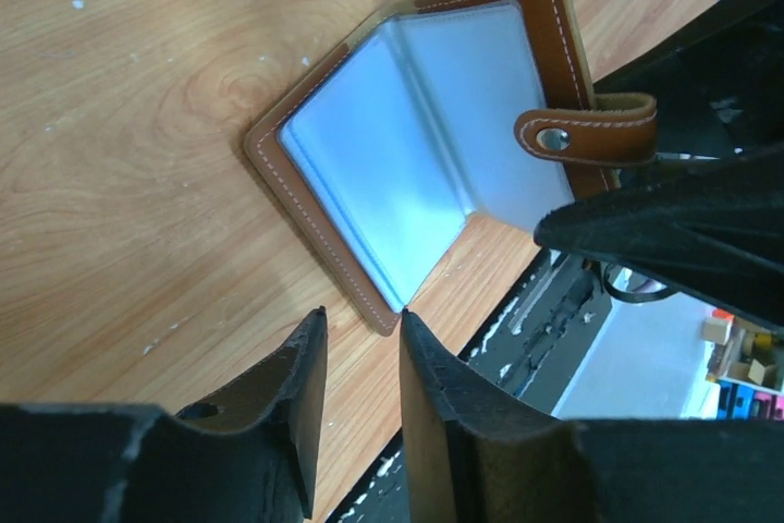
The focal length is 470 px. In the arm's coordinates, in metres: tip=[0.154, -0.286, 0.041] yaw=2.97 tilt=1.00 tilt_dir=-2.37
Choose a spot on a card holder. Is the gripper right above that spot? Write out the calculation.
Card holder: pixel (413, 138)
Where the gripper would land: (300, 302)
Error right in the image ~ 0.045 m
Error up in the image ~ 0.063 m
Image right, in the arm's axes = (cos(yaw), sin(yaw)) = (cos(2.97), sin(2.97)) = (-0.985, 0.171)
Image up, in the arm's axes = (-sin(yaw), cos(yaw)) = (-0.171, -0.985)
Move = error right * image right + error up * image up = 0.045 * (-0.985, 0.171) + 0.063 * (-0.171, -0.985) = (-0.055, -0.054) m
New position = tip + move = (0.154, -0.286) + (-0.055, -0.054) = (0.099, -0.340) m
Length of the move = sqrt((-0.055)**2 + (-0.054)**2) = 0.077 m
Lined up (within 0.02 m)? 0.077 >= 0.02, so no
